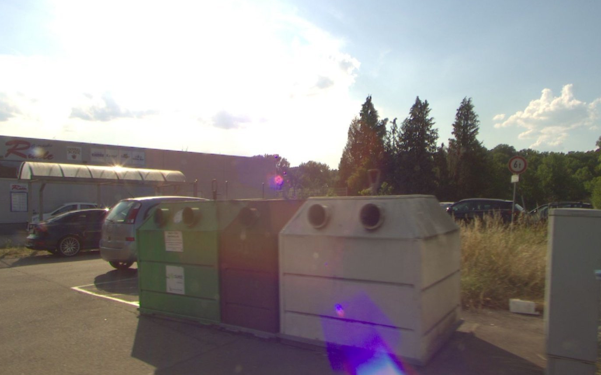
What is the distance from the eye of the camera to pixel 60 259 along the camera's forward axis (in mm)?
12298

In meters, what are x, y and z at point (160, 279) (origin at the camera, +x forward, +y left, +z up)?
(5.44, 1.79, -1.14)

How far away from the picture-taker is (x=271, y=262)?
4448 millimetres

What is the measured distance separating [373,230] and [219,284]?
2004 millimetres

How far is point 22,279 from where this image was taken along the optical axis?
8.72 metres

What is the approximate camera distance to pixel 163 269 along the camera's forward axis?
17.7 feet

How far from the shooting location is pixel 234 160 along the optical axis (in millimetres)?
29674

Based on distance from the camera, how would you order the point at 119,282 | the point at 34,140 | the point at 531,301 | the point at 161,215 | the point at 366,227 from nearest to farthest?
the point at 366,227 → the point at 161,215 → the point at 531,301 → the point at 119,282 → the point at 34,140

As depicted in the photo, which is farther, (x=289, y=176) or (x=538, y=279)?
(x=538, y=279)

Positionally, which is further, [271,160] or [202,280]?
[271,160]

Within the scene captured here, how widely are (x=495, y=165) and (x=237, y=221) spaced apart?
43.8 m

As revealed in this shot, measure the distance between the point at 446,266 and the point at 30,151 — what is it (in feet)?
77.8

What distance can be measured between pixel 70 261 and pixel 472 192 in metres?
37.5

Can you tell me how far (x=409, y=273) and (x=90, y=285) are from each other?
639cm

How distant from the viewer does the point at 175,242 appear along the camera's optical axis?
529 cm

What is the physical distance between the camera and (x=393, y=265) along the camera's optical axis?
147 inches

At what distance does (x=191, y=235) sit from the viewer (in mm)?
5099

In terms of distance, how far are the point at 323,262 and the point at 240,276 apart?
1.07m

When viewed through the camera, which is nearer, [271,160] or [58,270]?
[58,270]

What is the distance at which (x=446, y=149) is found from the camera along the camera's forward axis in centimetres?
3997

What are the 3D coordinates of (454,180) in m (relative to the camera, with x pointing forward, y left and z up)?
(39.15, -14.07, 0.55)

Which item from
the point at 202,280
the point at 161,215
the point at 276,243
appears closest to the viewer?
the point at 276,243

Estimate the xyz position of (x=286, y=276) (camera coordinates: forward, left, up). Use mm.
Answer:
(4326, 136, -876)
